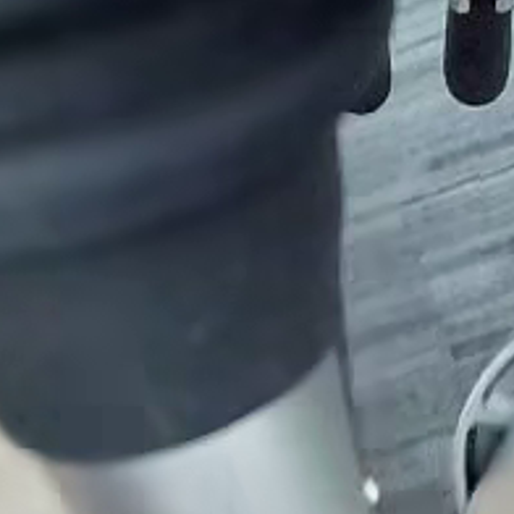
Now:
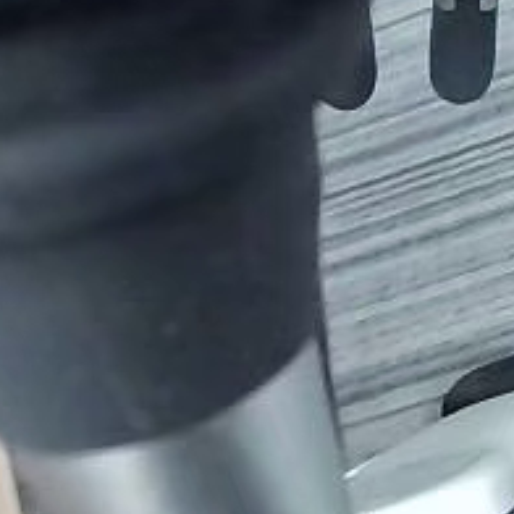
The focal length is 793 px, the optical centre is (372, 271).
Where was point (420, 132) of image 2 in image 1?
out of view
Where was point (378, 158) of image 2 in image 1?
out of view
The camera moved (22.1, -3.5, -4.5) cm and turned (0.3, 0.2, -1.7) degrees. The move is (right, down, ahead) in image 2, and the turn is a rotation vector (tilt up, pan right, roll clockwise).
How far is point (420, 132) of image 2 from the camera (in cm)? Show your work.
In image 1: out of view, so can't triangulate
Depth ≈ 61.3 cm
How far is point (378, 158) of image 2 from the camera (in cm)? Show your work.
In image 1: out of view, so can't triangulate
Depth ≈ 61.8 cm
